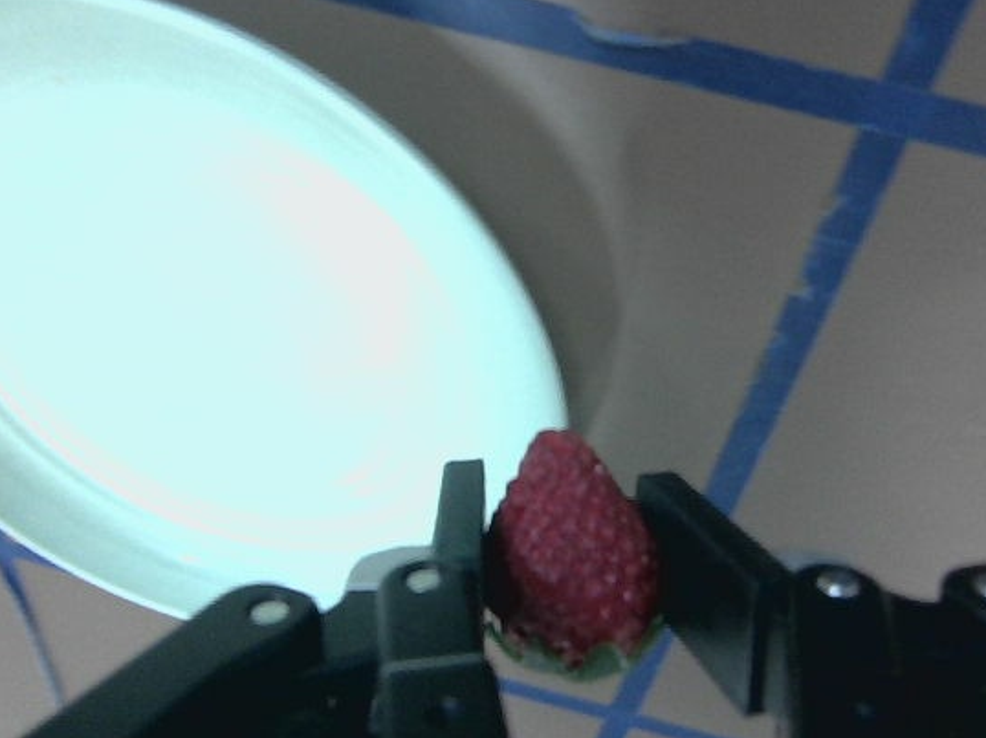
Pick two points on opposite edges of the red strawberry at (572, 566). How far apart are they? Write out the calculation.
Real span ~ 3.8 cm
Edge pixels: (572, 433), (572, 669)
Span in the image = 669 - 433 = 236 px
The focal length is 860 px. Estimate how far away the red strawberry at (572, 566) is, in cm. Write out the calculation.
Depth = focal length * real span / span in the image = 860 * 3.8 / 236 = 13.8 cm
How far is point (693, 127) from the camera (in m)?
0.172
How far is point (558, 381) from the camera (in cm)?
20.8
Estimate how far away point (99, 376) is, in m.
0.240
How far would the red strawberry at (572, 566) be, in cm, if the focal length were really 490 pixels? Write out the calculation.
Depth = focal length * real span / span in the image = 490 * 3.8 / 236 = 7.9 cm
